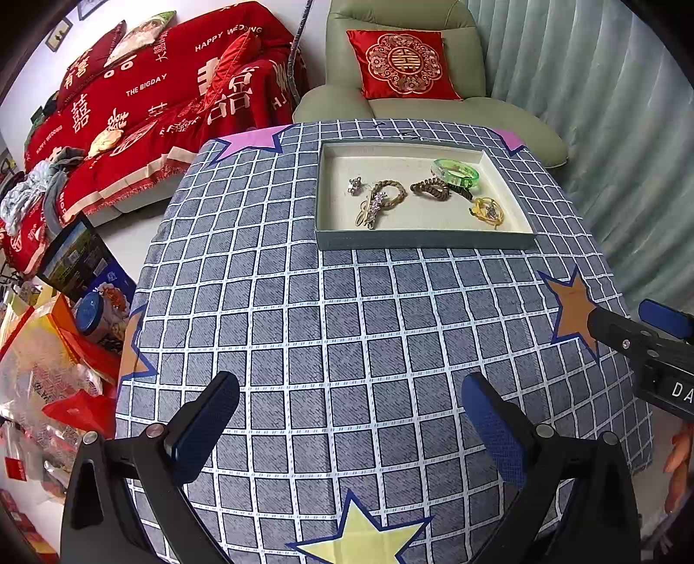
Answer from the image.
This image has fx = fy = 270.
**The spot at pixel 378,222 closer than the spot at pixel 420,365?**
nope

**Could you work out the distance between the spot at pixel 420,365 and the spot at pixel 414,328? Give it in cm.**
3.8

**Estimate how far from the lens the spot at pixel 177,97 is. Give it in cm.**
90.7

